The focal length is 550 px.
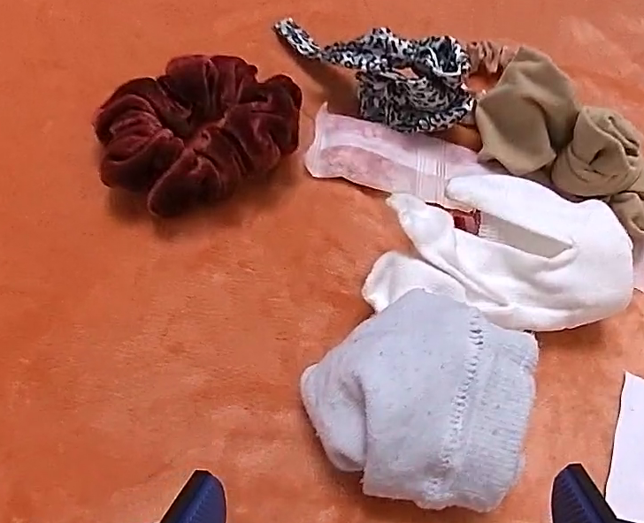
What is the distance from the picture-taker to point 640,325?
21.6 cm

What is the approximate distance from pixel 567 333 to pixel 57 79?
258 millimetres

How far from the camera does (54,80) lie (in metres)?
0.23

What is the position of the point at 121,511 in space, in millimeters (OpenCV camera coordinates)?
(-63, 73, 146)

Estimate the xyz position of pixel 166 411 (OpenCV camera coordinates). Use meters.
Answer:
(-0.050, 0.046, 0.165)

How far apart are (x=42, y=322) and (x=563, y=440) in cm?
19.4

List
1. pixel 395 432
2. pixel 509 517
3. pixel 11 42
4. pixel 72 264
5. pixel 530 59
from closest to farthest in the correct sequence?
1. pixel 395 432
2. pixel 509 517
3. pixel 72 264
4. pixel 530 59
5. pixel 11 42

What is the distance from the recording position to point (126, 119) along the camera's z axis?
0.640 ft

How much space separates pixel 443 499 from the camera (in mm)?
138

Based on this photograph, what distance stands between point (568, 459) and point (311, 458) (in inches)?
3.78

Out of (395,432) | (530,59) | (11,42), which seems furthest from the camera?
(11,42)

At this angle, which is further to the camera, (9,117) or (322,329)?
(9,117)

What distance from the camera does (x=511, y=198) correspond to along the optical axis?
0.629 ft

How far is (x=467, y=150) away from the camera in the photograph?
0.805 feet

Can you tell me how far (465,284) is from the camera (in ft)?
0.60

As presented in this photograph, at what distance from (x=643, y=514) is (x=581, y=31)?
0.33m

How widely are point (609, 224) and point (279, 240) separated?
4.98 inches

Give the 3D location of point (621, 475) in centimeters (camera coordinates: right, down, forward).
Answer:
(11.4, 8.1, 17.4)

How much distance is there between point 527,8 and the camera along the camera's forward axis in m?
0.34

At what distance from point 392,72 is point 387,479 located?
167 millimetres

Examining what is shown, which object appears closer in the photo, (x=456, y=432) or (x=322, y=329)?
(x=456, y=432)

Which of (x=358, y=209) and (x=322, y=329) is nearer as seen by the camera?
(x=322, y=329)

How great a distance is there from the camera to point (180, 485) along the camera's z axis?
0.503 feet
